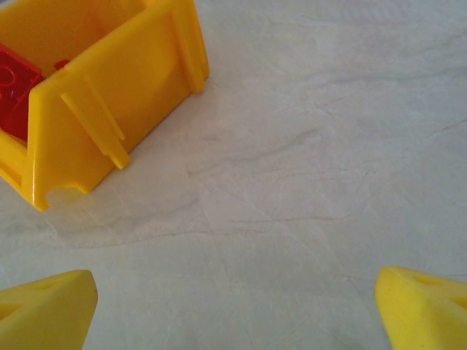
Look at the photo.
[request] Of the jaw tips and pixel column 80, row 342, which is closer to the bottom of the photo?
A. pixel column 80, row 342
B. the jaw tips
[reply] A. pixel column 80, row 342
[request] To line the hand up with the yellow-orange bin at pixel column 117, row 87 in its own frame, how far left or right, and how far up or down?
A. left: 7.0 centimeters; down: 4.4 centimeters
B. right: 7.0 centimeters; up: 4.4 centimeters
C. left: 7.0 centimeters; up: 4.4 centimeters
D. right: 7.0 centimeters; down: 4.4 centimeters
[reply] C. left: 7.0 centimeters; up: 4.4 centimeters
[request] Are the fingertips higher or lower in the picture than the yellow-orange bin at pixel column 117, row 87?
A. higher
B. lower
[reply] B. lower
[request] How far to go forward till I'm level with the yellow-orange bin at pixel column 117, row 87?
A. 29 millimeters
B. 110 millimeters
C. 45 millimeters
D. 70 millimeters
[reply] B. 110 millimeters
